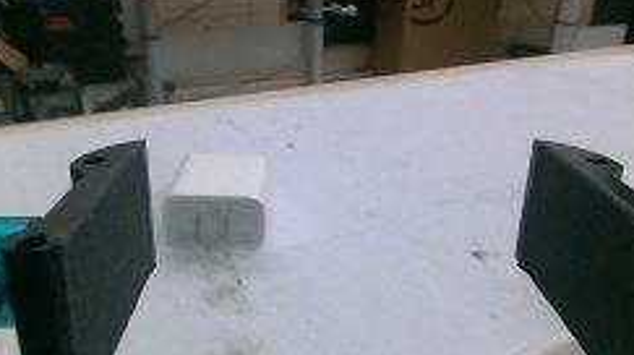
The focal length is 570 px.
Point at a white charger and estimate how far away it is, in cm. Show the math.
Pixel: (215, 197)
Edges: (165, 200), (264, 200)
Apparent size = 264 - 165 = 99 px
Physical size ≈ 4.6 cm
Depth = focal length · physical size / apparent size = 570 · 4.6 / 99 = 26.5 cm
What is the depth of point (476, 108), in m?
0.452
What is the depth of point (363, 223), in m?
0.292
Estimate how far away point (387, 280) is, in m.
0.248
